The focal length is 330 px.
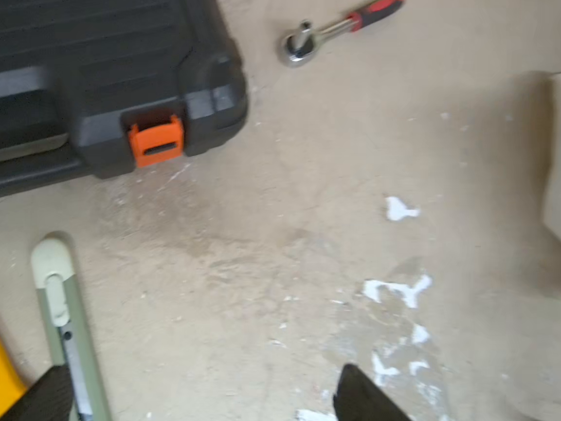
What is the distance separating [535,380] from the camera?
32.3 centimetres

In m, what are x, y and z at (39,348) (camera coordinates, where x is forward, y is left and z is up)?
(0.205, 0.172, -0.094)

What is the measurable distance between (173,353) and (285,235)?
124mm

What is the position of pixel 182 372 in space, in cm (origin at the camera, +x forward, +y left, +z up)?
(23.3, 7.3, -11.2)

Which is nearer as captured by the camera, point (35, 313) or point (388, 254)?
point (35, 313)

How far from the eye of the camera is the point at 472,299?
0.324 m

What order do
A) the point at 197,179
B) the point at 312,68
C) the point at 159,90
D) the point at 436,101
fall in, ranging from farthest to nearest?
1. the point at 436,101
2. the point at 312,68
3. the point at 197,179
4. the point at 159,90

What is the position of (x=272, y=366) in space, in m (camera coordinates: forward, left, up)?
(0.256, 0.008, -0.110)

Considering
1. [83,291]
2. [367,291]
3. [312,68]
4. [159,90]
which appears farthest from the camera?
[312,68]

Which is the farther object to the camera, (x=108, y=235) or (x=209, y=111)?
(x=108, y=235)

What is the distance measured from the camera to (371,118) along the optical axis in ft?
1.110

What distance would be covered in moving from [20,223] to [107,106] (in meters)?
0.123

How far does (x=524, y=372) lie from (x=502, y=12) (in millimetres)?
353

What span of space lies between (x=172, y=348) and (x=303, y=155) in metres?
0.188

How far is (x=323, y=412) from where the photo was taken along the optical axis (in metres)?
0.261

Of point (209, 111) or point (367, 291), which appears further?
point (367, 291)

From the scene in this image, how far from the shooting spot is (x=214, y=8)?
22.6 centimetres

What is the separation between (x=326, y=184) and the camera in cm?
30.7

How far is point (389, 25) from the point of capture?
37.5cm

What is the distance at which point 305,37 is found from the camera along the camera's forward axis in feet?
0.984

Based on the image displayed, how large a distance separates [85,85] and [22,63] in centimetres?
4.1

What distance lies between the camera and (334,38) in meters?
0.349
